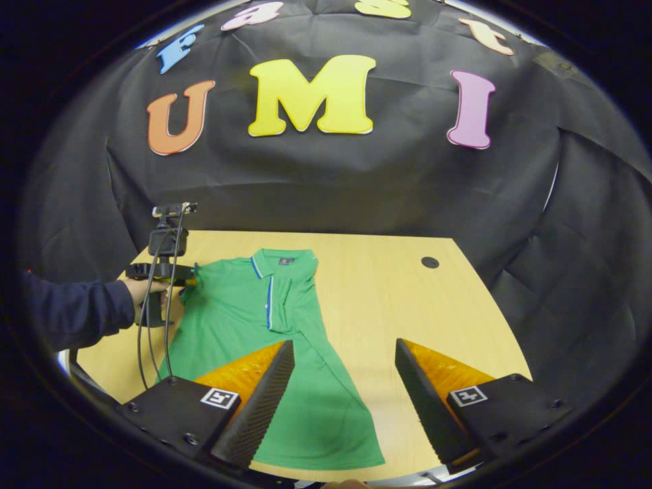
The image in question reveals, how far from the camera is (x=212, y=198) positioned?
0.65 meters

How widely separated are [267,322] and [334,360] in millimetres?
153

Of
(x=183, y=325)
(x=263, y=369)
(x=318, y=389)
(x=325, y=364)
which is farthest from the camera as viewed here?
(x=183, y=325)

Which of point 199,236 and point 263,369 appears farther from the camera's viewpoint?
point 199,236

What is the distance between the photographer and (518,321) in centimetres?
63.1

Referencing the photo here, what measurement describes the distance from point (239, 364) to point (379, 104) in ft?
2.12

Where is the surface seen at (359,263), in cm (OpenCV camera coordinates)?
(9.0, 5.7, 58.0)

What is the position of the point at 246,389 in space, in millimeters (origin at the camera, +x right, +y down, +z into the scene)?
(-41, 80, 80)

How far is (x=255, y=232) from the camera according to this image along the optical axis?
728 millimetres

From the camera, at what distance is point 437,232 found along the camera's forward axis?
27.09 inches

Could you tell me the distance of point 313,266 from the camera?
56.0 centimetres

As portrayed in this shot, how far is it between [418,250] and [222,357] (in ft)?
1.99

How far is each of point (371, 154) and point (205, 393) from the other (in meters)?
0.63

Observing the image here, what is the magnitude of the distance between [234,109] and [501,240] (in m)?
1.06

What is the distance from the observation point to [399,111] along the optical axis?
46.3 cm

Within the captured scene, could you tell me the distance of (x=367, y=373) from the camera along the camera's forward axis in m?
0.30

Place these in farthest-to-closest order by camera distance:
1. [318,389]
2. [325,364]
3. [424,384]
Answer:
[325,364] > [318,389] > [424,384]

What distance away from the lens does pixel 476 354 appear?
29.5 centimetres

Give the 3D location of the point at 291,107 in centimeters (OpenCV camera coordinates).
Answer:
(-10.2, -42.8, 48.6)

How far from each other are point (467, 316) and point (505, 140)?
621mm

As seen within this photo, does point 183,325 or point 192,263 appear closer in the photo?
point 183,325

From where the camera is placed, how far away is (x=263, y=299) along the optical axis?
0.46 m
